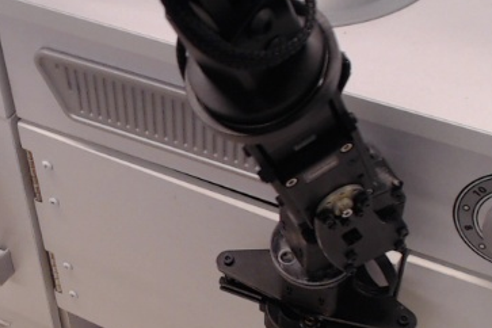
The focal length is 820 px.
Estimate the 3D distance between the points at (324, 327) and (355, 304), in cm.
2.4
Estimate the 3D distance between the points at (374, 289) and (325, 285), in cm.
5.6
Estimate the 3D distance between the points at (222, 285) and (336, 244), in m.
0.12
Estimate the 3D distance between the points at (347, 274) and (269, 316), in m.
0.07
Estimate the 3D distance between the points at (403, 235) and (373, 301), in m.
0.07
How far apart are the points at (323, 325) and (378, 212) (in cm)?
9.9
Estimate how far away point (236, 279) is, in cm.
43.9
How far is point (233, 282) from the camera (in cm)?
43.8
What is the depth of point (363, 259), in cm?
34.9
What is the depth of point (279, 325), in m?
0.43
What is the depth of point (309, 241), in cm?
33.6
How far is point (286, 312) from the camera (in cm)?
42.6
